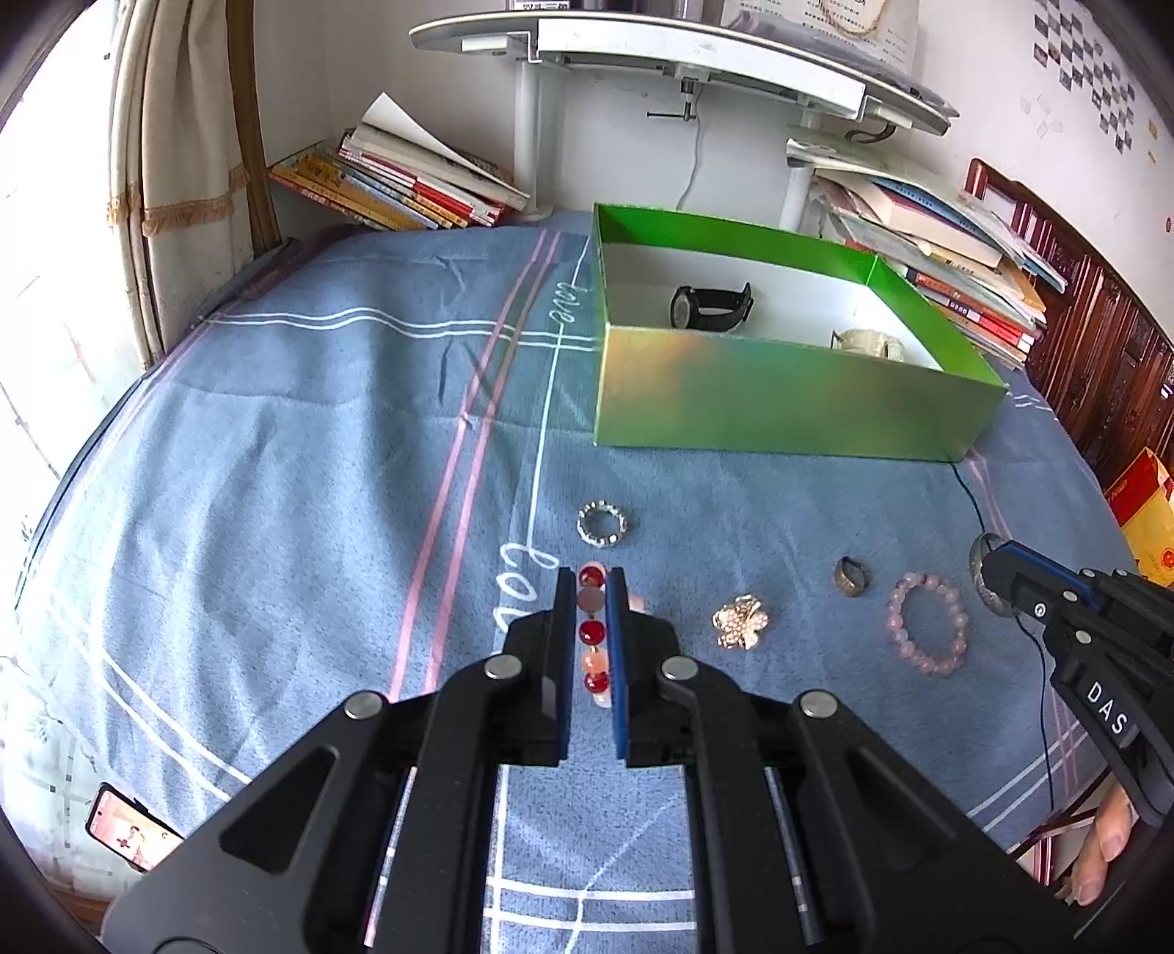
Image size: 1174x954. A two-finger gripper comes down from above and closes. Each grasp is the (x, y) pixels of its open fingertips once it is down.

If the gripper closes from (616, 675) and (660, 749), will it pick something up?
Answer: No

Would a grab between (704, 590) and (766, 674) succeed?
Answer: Yes

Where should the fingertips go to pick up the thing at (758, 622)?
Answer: [[700, 596], [772, 662]]

